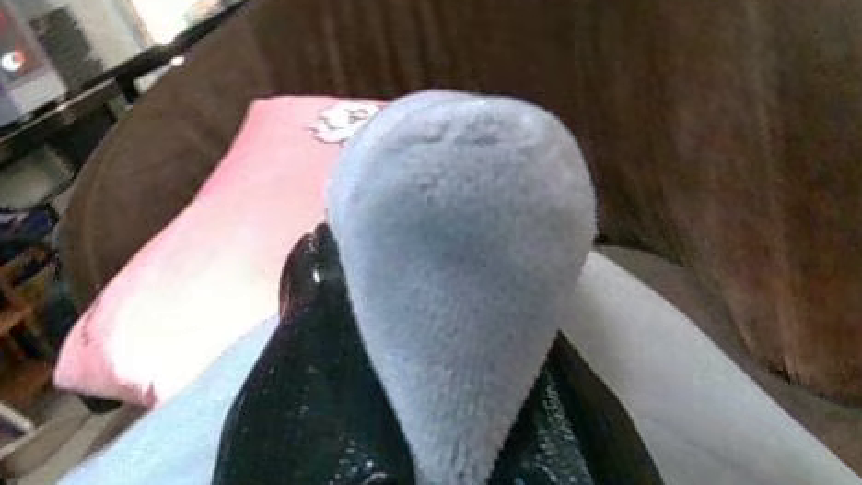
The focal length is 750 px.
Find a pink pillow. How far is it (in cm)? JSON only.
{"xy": [198, 286], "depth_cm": 61.2}
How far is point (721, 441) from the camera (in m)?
0.10
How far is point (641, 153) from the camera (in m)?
0.55
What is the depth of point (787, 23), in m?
0.38
